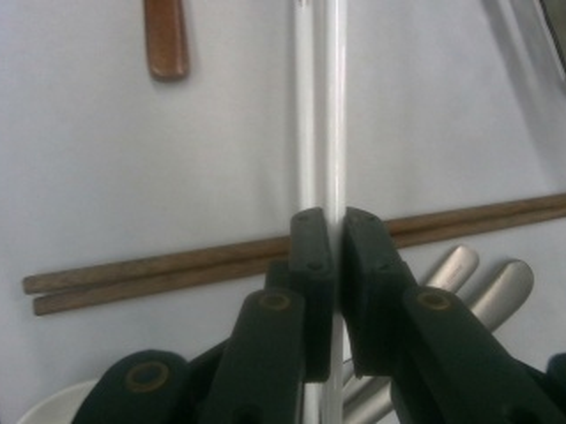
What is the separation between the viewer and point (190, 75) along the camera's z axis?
15.6cm

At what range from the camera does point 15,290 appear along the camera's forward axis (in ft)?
0.505

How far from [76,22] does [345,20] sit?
0.352 feet

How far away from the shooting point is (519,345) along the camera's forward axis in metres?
0.159

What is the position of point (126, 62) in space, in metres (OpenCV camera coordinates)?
(-0.062, -0.060, 0.156)

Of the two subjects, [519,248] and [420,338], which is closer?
[420,338]

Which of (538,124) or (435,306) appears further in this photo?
(538,124)

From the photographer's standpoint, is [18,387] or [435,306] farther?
[18,387]

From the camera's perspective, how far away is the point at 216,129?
0.513ft

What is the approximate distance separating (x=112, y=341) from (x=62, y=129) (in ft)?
0.283

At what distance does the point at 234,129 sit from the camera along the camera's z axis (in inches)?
6.17

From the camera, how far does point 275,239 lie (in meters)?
0.155

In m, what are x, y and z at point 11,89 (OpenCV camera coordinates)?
(-0.106, -0.048, 0.154)

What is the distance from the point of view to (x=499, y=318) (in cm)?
15.3

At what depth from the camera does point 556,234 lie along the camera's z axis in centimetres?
15.9

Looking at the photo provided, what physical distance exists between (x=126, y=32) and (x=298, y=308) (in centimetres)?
14.2

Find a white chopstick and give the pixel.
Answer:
(335, 106)

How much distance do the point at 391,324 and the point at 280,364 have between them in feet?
0.091
